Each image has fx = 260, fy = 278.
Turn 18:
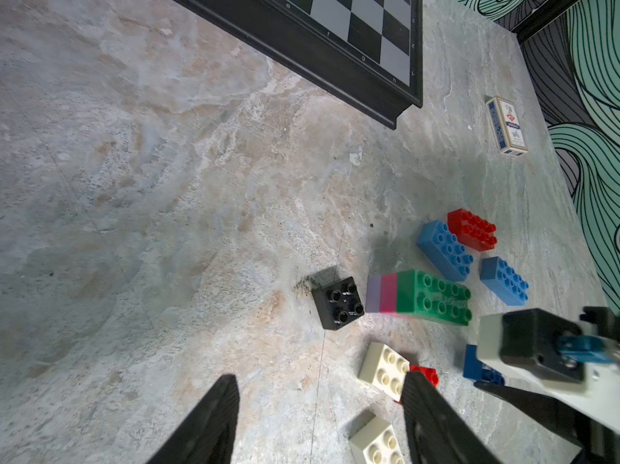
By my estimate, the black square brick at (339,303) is 8.1 inches from the camera.
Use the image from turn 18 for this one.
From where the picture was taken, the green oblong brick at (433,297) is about 8.0 inches away.
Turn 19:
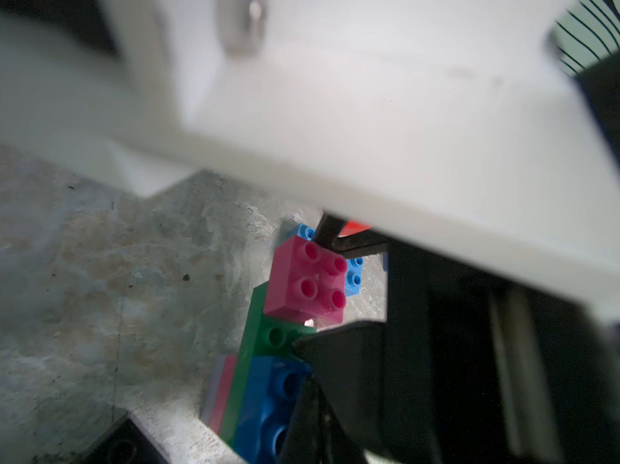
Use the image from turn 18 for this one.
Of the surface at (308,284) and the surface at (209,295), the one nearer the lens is the surface at (209,295).
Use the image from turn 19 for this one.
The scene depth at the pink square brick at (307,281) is 4.2 inches.
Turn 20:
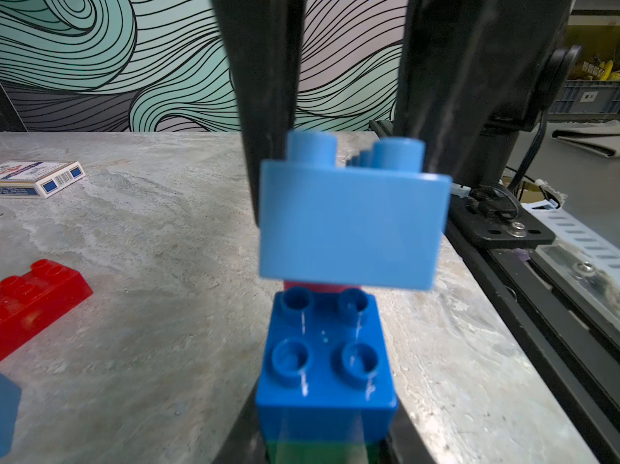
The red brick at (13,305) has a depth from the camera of 6.1 inches.
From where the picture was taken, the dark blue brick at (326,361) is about 2.4 inches away.
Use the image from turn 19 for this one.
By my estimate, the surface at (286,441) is 2.5 inches from the camera.
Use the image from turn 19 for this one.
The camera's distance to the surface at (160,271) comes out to 6.1 inches.
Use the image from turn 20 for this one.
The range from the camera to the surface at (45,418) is 4.9 inches.
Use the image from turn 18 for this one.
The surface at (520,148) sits 16.8 inches from the camera.
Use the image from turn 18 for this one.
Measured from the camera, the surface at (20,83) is 6.6 inches away.
